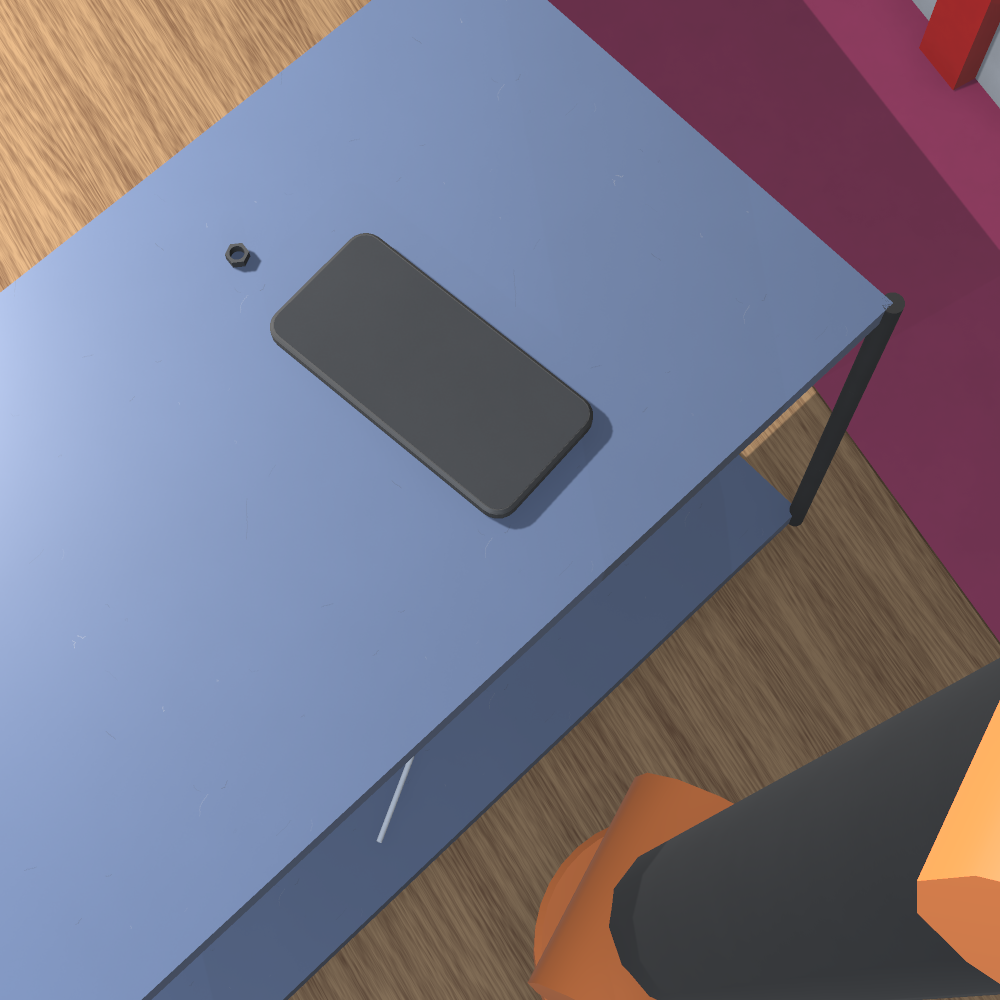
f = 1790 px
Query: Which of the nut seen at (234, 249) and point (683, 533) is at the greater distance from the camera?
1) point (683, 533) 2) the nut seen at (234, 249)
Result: 1)
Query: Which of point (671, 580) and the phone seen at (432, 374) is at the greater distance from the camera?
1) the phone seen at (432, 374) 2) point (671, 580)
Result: 2)
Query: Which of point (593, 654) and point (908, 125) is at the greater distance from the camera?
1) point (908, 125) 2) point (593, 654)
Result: 1)
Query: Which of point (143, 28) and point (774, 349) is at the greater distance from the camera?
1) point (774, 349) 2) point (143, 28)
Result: 2)
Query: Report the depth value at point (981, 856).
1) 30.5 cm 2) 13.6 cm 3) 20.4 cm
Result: 1)
